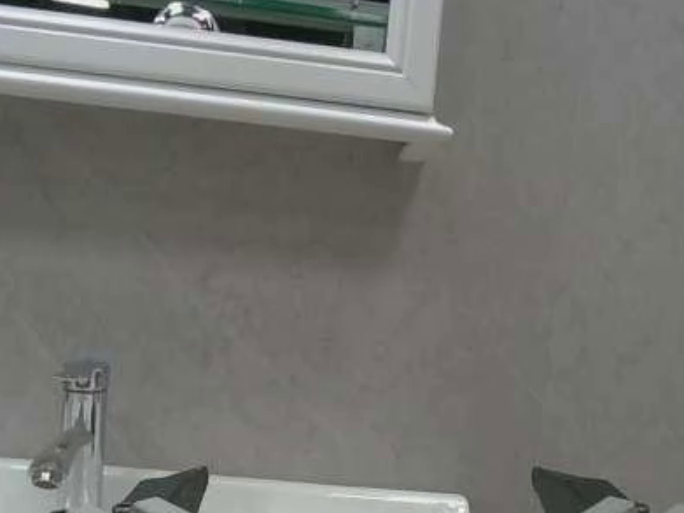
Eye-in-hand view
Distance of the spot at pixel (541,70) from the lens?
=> 30.0 inches
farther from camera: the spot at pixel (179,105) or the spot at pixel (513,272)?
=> the spot at pixel (513,272)
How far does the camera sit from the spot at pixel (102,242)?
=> 28.2 inches
